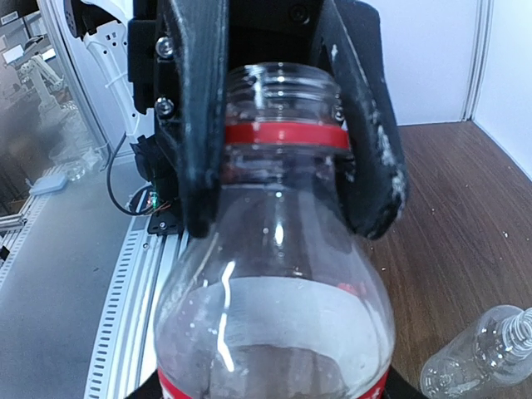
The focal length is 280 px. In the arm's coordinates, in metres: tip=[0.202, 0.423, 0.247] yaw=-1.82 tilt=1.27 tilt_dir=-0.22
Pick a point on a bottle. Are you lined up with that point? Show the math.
Bottle: at (274, 309)
Where the gripper would land if it went straight down: (274, 348)
Error right in the picture ≈ 0.004 m
Error up in the picture ≈ -0.005 m (as if seen from straight overhead; perspective puts the point's pixel above the landing spot)
Picture right, in the arm's axes = (cos(yaw), sin(yaw)) = (cos(-1.82), sin(-1.82)) = (-0.247, -0.969)
Picture up, in the arm's axes = (-sin(yaw), cos(yaw)) = (0.969, -0.247)
Move = error right × picture right + error up × picture up = 0.004 × (-0.247, -0.969) + (-0.005) × (0.969, -0.247) = (-0.006, -0.003) m
Goal = tip + move = (0.202, 0.423) + (-0.006, -0.003) = (0.196, 0.420) m
Length of the move = √((-0.006)² + (-0.003)²) = 0.007 m
Lined up (within 0.02 m)? 0.007 < 0.02, so yes
